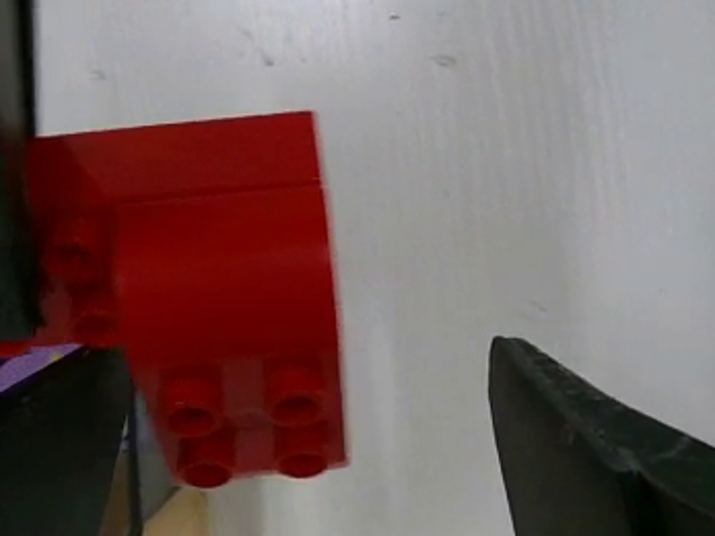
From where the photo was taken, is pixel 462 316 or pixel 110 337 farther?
pixel 462 316

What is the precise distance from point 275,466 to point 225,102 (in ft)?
0.564

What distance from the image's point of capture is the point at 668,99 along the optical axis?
0.251 meters

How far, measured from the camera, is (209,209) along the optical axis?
12.2cm

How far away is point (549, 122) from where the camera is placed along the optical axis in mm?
258

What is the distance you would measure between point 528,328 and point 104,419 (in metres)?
0.160

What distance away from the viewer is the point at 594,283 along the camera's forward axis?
0.260 meters

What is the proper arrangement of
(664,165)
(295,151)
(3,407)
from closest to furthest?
(3,407) < (295,151) < (664,165)

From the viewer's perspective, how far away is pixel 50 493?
11.3 centimetres

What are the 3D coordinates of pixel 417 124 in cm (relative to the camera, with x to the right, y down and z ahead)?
(2.0, -4.7, 26.6)

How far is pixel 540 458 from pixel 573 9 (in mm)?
181

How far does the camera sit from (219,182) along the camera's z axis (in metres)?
0.125

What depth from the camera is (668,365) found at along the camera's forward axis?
0.257 m

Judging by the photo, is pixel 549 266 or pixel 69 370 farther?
pixel 549 266

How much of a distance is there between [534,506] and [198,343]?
0.055 meters

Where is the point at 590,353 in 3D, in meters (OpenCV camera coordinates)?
(0.075, 0.027, 0.261)

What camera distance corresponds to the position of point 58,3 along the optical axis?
0.286m

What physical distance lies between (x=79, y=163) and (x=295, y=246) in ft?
0.129

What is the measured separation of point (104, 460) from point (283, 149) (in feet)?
0.205

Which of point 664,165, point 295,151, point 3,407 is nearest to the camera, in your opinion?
point 3,407

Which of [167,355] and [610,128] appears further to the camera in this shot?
[610,128]

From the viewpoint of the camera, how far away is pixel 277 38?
27.2cm

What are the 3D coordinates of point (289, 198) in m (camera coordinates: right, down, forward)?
(-0.010, -0.011, 0.123)
